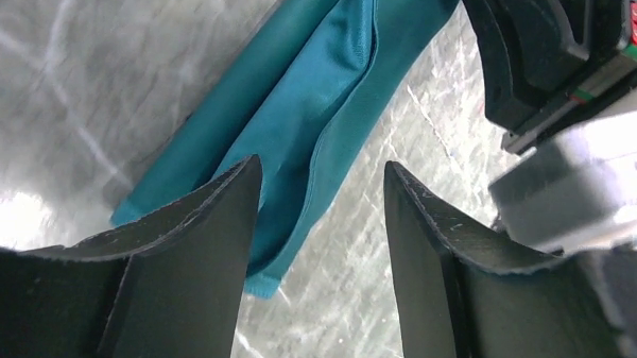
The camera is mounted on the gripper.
Prompt: Work out how far the gripper fingertips are from the cloth at pixel (300, 101).
Response: 3.5 centimetres away.

